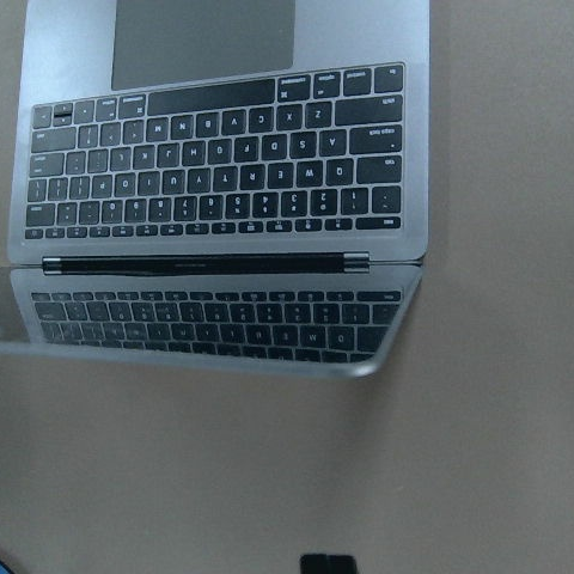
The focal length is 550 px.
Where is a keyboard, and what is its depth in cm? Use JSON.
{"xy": [282, 154], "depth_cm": 35.0}
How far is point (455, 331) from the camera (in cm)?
31.7
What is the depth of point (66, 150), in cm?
40.5
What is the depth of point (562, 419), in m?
0.296
